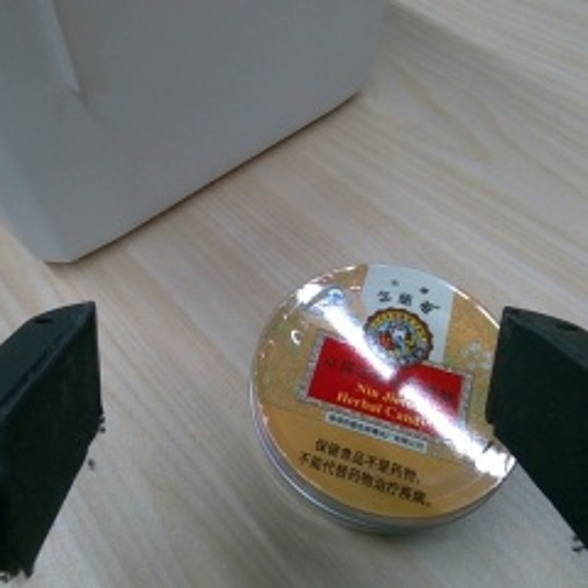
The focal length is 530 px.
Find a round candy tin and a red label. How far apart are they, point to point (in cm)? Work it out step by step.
Round candy tin: at (373, 356), depth ≈ 14.1 cm
Red label: at (410, 398), depth ≈ 13.4 cm
Gap across the image ≈ 1.2 cm
Depth gap = 14.1 - 13.4 = 0.7 cm
Total distance = √(gap across the image² + depth gap²) = √(1.2² + 0.7²) = 1.4 cm
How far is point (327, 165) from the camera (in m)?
0.213
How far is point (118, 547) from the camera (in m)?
0.139
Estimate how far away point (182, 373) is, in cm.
16.6
